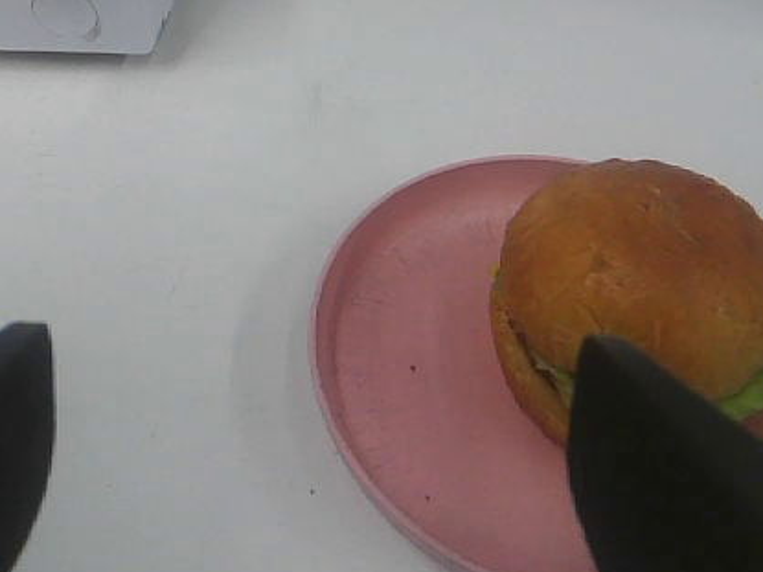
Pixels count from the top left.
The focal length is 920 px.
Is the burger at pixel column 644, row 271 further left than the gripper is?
no
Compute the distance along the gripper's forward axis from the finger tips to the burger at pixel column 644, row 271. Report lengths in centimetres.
The burger at pixel column 644, row 271 is 17.4 centimetres ahead.
